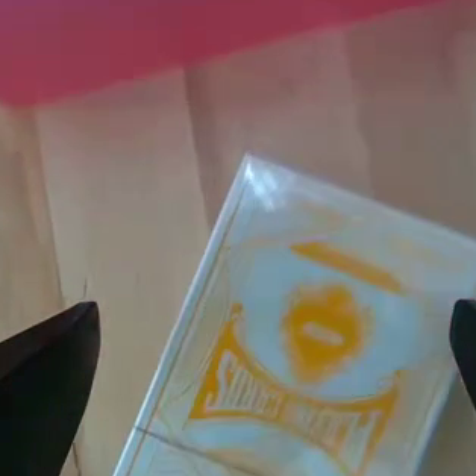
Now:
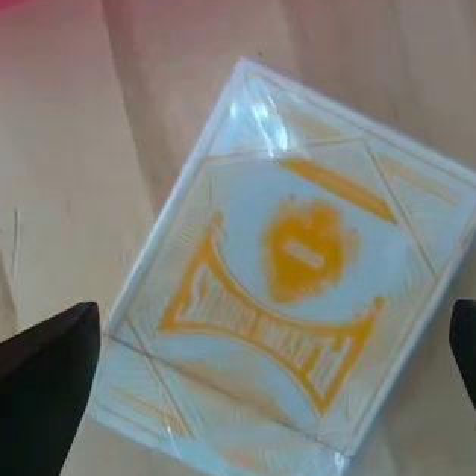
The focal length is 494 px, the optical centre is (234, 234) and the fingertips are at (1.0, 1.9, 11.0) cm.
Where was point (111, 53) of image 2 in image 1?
[192, 139]
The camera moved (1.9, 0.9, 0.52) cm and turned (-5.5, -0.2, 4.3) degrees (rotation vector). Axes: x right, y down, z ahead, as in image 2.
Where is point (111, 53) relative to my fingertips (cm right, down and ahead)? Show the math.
Match in image 1: (192, 139)
Lens distortion: small
Without the rotation = (192, 139) rotated by (5.5, 0.2, -4.3) degrees = (184, 92)
Disparity in x = 184 - 111 = 73 px
Pixels from centre = 184 - 234 = -50 px
Depth = (focal length * move right - pixels from centre * move ahead) / disparity = (494 * 1.9 - (-50) * 0.52) / 73 = (938.6 - (-26)) / 73 = 964.6 / 73 = 13.2 cm
Right of the camera = (x - centre x) * depth / focal length = (111 - 234) * 13.2 / 494 = -3.3 cm
Down from the camera = (y - centre y) * depth / focal length = (53 - 234) * 13.2 / 494 = -4.8 cm
From the fingertips = (right, down, depth) - fingertips = (-3.3, -4.8, 13.2) - (1.0, 1.9, 11.0) = (-4.3, -6.7, 2.2) cm
Is that point where the fingertips would close? no
